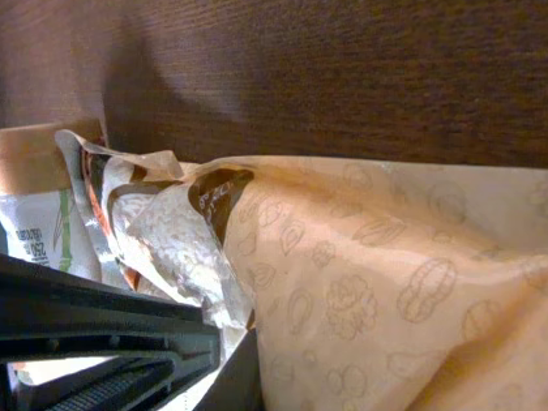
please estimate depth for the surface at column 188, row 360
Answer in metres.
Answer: Its depth is about 0.135 m.
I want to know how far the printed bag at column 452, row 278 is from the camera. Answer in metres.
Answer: 0.063 m.
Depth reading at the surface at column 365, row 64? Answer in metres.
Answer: 0.086 m.
